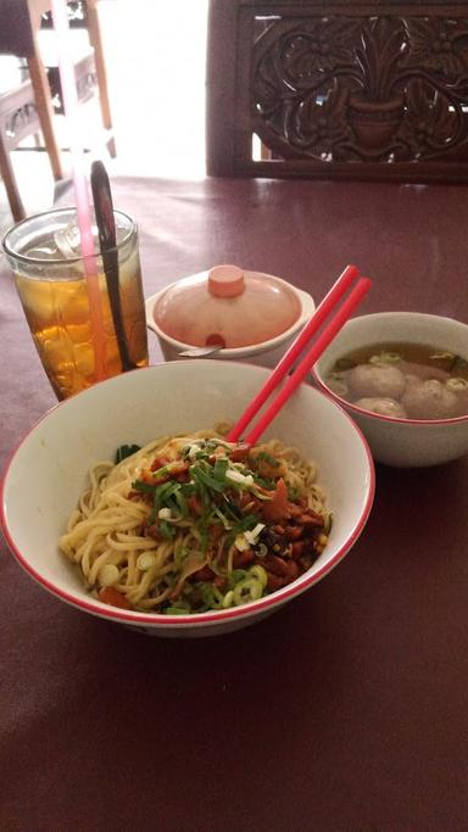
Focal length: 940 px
The camera sees the meatball @ (x=377, y=381) at a depth of 22.0 in.
The camera sees the yellow noodle at a depth of 19.6 in.
The camera sees the red chopstick @ (x=296, y=350) at a depth of 20.5 in.
The camera sees the pair of red chopsticks at a depth of 20.3 in.
The camera sees the pink lidded pot at a depth of 21.9 in.
The camera sees point (x=450, y=341) at a depth of 22.4 in.
